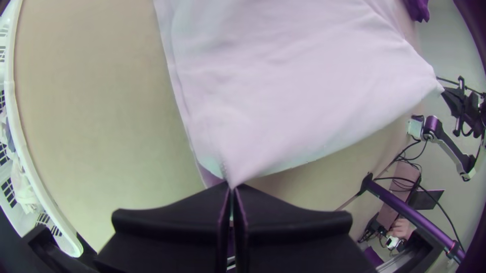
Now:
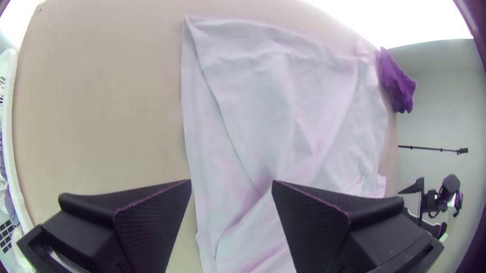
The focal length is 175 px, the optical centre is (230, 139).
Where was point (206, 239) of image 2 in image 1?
[196, 56]
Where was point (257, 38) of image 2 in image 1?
out of view
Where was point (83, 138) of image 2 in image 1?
out of view
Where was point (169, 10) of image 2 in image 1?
out of view
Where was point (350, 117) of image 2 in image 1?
out of view
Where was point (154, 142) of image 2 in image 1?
out of view
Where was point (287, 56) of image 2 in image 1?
out of view
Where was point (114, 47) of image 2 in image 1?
out of view
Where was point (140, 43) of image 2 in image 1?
out of view
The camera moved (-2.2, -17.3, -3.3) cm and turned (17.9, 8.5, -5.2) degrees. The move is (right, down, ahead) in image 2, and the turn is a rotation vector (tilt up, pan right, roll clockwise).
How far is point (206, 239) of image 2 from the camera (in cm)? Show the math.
In image 1: (196, 56)
Lens distortion: too large to triangulate
Depth ≈ 20.8 cm
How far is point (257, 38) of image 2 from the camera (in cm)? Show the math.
In image 1: out of view, so can't triangulate
Depth ≈ 22.4 cm
